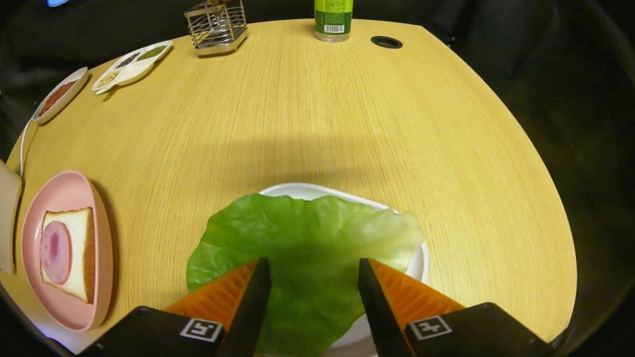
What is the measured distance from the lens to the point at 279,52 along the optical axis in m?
0.318

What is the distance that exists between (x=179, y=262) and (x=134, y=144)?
176 millimetres

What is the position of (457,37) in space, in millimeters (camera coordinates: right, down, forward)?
(435, -497, 529)

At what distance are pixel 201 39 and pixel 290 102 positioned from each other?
0.247 m

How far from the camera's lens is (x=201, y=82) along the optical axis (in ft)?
0.919

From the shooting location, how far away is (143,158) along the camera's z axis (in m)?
0.214

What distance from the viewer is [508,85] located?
488 millimetres

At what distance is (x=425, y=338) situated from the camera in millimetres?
57

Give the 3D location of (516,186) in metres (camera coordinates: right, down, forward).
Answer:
(0.208, 0.012, 0.190)

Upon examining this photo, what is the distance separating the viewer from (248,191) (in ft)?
0.632

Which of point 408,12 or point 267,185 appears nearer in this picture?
point 267,185

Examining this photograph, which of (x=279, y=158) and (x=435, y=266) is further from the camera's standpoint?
(x=279, y=158)

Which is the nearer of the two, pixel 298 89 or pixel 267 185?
pixel 267 185

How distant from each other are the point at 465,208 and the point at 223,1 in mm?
436

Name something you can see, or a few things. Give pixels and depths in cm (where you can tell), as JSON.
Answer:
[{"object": "wooden worktop", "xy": [311, 111], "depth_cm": 24.2}, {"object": "leafy greens", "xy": [304, 251]}, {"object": "white tray", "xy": [418, 262], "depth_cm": 15.1}, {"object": "pink plate", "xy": [68, 188]}, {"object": "wire holder", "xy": [217, 26]}]

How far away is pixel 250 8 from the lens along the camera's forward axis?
16.14 inches

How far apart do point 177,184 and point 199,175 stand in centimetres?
2.4

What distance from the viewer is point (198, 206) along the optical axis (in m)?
0.186
